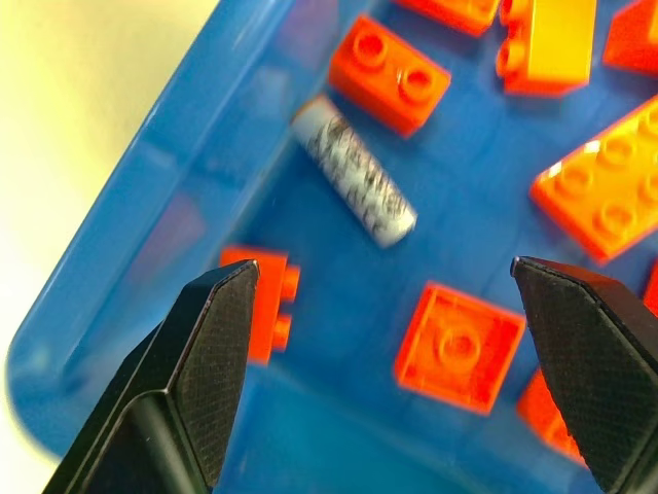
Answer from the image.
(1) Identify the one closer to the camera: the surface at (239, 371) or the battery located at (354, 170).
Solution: the surface at (239, 371)
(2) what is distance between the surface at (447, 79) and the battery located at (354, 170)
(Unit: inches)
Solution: 1.5 inches
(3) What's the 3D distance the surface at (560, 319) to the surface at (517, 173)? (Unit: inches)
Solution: 2.7 inches
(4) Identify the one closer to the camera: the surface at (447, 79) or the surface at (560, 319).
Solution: the surface at (560, 319)
